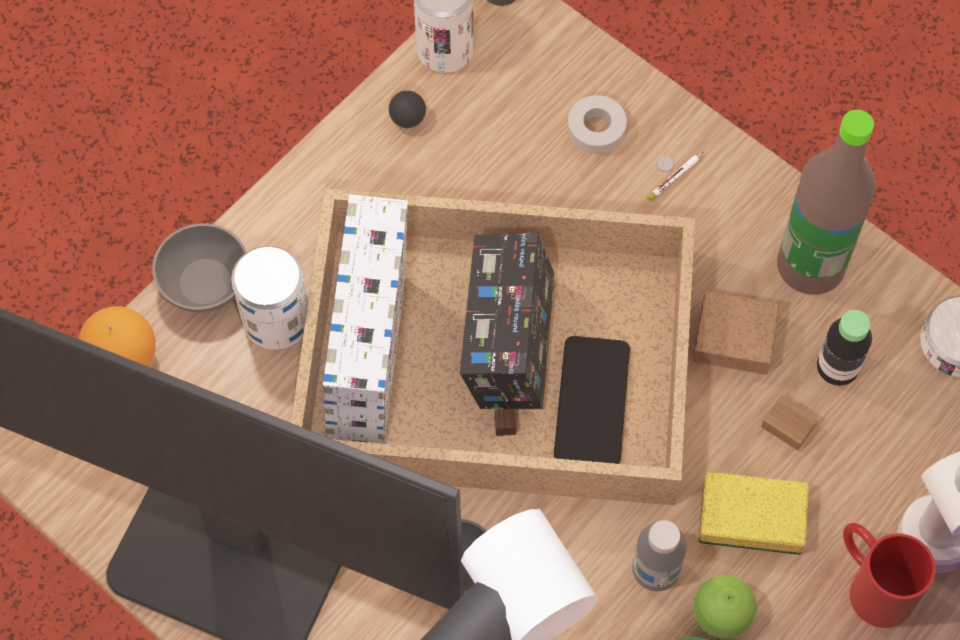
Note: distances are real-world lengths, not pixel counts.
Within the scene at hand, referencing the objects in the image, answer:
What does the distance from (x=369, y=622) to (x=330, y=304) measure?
360mm

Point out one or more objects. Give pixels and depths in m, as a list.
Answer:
- block (789, 422): 2.055 m
- cube (505, 422): 2.051 m

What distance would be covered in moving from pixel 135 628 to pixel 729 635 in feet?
3.37

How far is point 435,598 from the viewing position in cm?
183.1

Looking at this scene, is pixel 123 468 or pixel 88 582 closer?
pixel 123 468

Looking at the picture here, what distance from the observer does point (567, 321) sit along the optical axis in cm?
212.4

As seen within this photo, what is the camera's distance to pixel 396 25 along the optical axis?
10.102ft

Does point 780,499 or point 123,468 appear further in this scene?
point 780,499

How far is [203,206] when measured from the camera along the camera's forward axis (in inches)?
115.88

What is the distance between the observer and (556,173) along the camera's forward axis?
7.234ft

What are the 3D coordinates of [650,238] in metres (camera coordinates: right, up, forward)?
(0.185, 0.088, 2.121)

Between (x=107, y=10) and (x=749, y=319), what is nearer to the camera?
(x=749, y=319)

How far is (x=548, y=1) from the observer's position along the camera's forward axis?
7.557ft

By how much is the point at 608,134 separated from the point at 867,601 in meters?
0.60

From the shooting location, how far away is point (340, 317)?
1928 mm

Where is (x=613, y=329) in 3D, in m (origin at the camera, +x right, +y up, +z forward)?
(0.145, -0.010, 2.119)

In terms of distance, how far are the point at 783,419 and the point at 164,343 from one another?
0.67 meters

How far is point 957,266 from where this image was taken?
289.5cm
